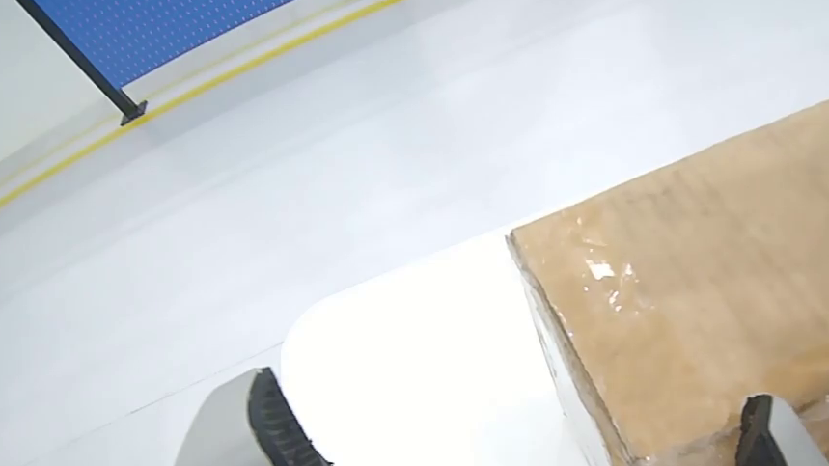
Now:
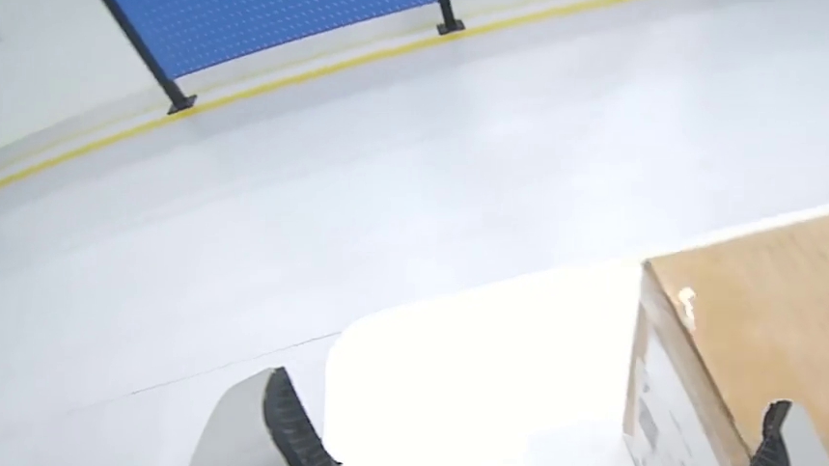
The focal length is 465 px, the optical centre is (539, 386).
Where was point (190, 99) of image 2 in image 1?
[141, 107]
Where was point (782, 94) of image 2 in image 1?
[748, 10]
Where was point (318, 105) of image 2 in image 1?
[270, 92]
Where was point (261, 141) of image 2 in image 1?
[217, 138]
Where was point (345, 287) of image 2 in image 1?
[323, 276]
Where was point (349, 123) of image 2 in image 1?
[303, 106]
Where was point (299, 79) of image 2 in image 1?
[246, 68]
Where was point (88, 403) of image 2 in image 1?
[89, 429]
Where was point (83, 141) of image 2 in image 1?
[42, 167]
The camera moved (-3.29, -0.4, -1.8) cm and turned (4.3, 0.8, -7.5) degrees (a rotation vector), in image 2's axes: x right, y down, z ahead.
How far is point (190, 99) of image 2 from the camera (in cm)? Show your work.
Same point in image 1: (141, 107)
Lens distortion: too large to triangulate
Depth ≈ 221.9 cm
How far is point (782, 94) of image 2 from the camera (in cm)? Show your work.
Same point in image 1: (748, 10)
Lens distortion: too large to triangulate
Depth ≈ 166.7 cm
